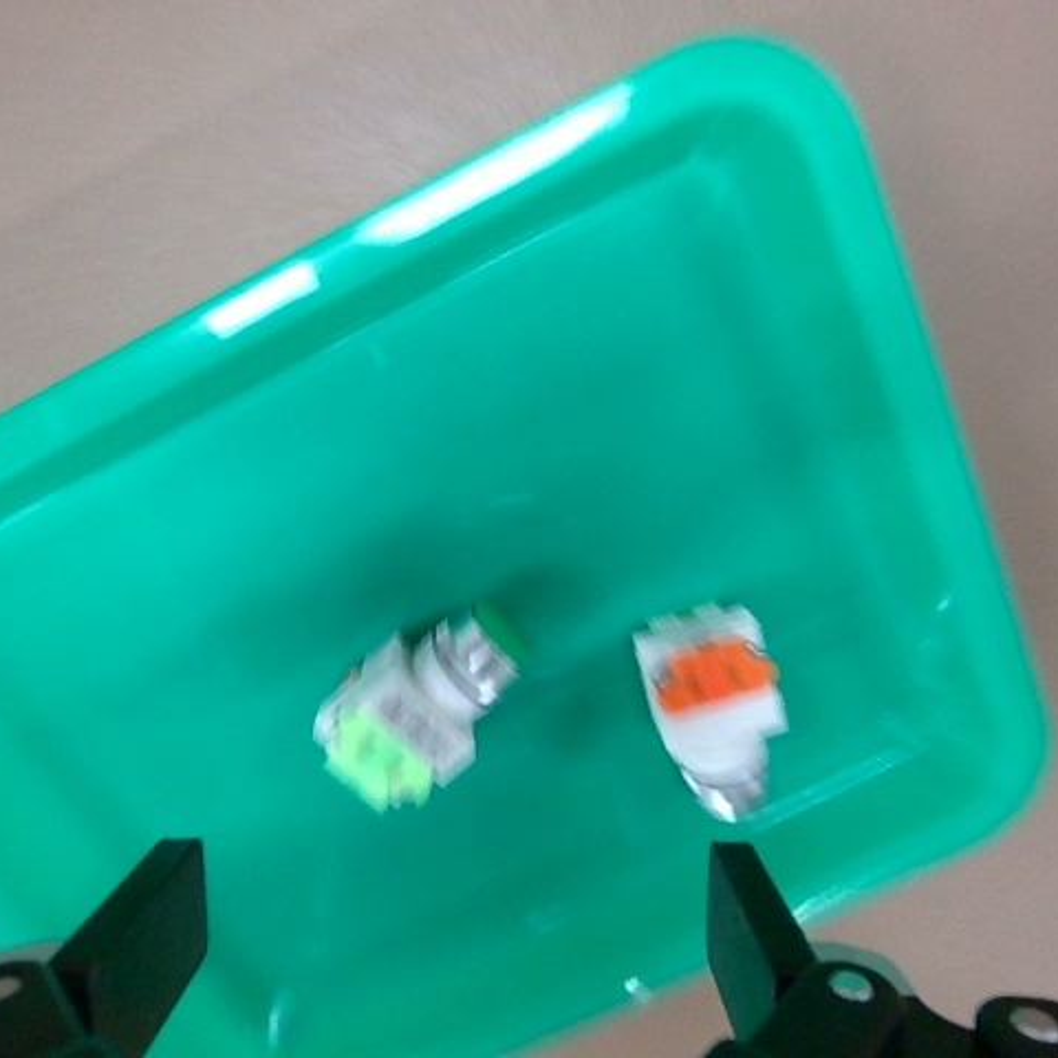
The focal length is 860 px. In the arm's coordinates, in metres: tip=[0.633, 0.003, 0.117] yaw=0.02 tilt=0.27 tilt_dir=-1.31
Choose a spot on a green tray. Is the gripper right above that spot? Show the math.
Green tray: at (607, 384)
Going straight down, the gripper lands at: (457, 643)
Offset right in the image ≈ 0.047 m
Offset up in the image ≈ 0.069 m
Image right, in the arm's axes = (cos(yaw), sin(yaw)) = (cos(0.02), sin(0.02)) = (1.000, 0.020)
Image up, in the arm's axes = (-sin(yaw), cos(yaw)) = (-0.020, 1.000)
Move = offset right × image right + offset up × image up = 0.047 × (1.000, 0.020) + 0.069 × (-0.020, 1.000) = (0.046, 0.070) m
Target = tip + move = (0.633, 0.003) + (0.046, 0.070) = (0.679, 0.073) m
Distance to move = √(0.046² + 0.070²) = 0.084 m
Lined up (within 0.02 m)? 0.084 ≥ 0.02, so no
